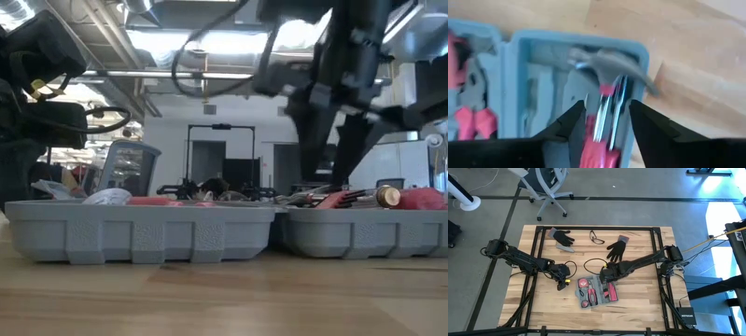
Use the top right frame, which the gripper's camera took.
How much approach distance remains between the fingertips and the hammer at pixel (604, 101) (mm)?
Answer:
About 29 mm, forward only.
